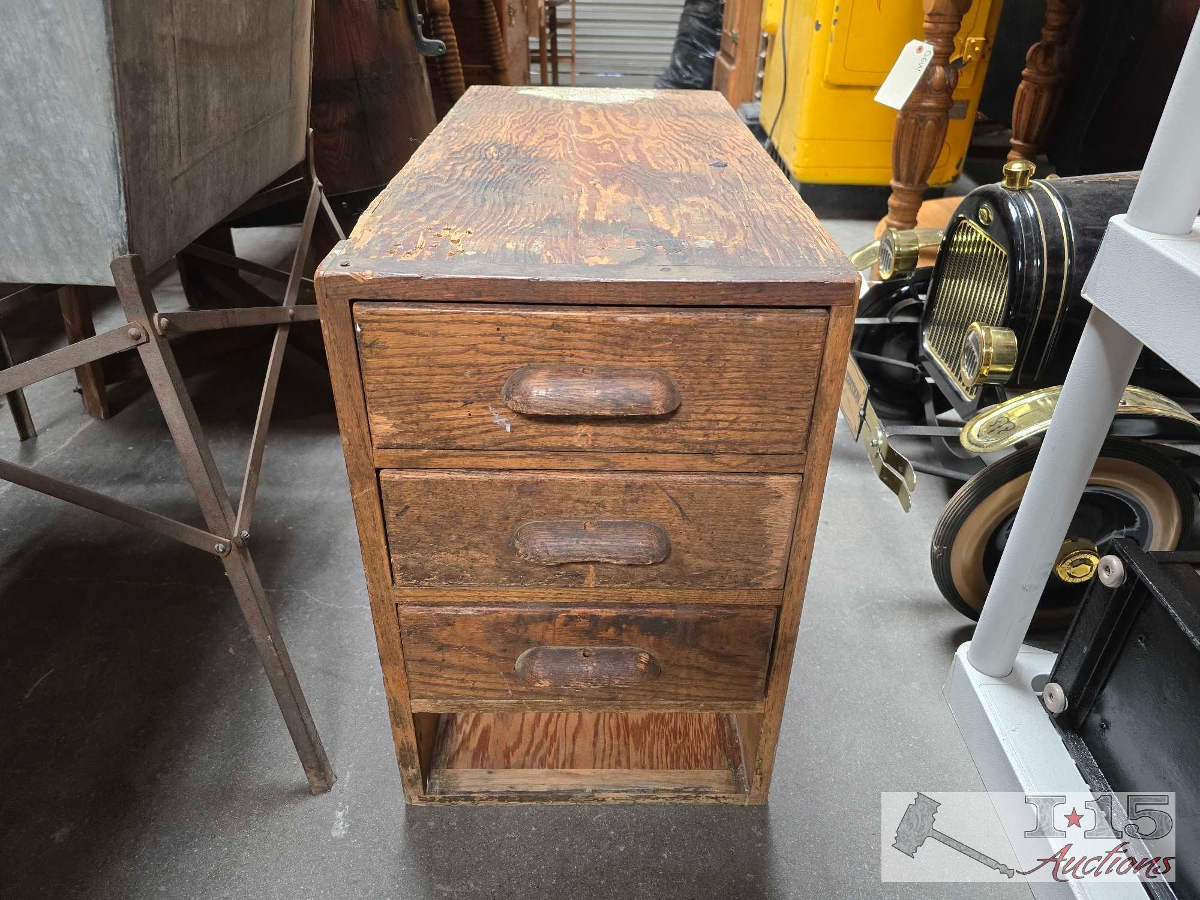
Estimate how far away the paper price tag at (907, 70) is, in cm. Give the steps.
Edge pixels: (925, 40), (886, 106)
Real size ≈ 17.2 cm
Size in pixels = √((925 − 886)² + (106 − 40)²) = 77 px
Focal length ≈ 770 px
Distance from the camera = focal length × real size ÷ size in pixels = 770 × 17.2 ÷ 77 = 172.0 cm
